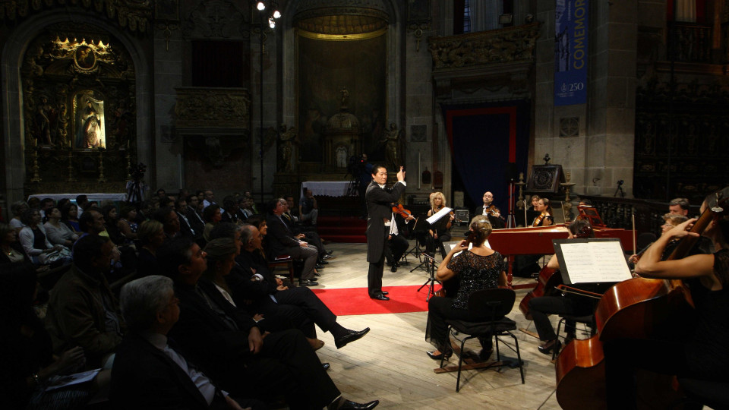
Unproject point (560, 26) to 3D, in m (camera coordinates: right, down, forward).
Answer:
(4.41, -4.02, 10.89)

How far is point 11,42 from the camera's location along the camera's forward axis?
476 inches

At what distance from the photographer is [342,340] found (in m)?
4.06

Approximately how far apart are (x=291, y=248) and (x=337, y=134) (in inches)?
307

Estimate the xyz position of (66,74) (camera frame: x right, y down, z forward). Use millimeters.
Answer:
(-7970, -3503, 12953)

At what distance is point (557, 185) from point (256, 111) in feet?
26.0

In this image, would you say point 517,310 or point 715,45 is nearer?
point 517,310

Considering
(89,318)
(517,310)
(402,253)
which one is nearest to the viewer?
(89,318)

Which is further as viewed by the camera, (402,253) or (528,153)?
(528,153)

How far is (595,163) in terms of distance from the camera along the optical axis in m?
10.5

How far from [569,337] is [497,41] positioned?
915 centimetres

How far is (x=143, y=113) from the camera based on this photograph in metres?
13.0

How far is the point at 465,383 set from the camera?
377 cm

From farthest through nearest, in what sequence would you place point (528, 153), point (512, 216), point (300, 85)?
1. point (300, 85)
2. point (528, 153)
3. point (512, 216)

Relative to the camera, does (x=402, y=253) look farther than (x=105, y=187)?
No

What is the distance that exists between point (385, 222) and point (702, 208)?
13.0ft

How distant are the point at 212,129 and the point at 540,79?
26.8 ft

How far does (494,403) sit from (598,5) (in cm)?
984

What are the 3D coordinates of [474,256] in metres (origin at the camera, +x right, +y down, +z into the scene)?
(0.89, 0.41, 3.90)

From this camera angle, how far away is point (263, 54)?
1295 cm

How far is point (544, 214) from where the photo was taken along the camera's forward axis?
6707 mm

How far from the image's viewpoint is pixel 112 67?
13.2 meters

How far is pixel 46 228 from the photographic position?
20.7 feet
